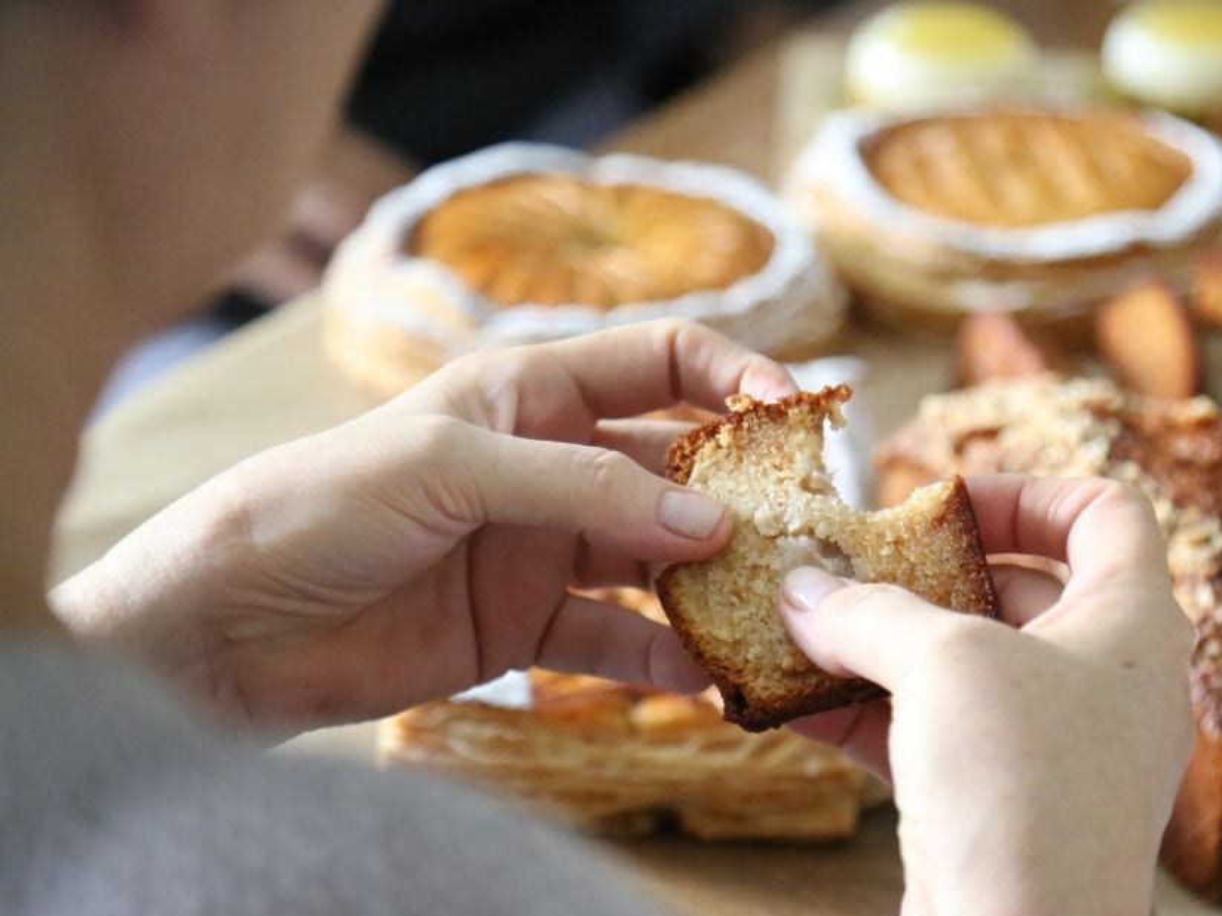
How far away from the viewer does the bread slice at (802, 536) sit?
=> about 57.5 centimeters
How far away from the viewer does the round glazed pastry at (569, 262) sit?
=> about 88.9 centimeters
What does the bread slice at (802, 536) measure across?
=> about 7.5 centimeters
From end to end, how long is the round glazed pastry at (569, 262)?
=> about 17.9 centimeters
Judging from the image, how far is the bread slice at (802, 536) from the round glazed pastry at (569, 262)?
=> about 34.1 centimeters
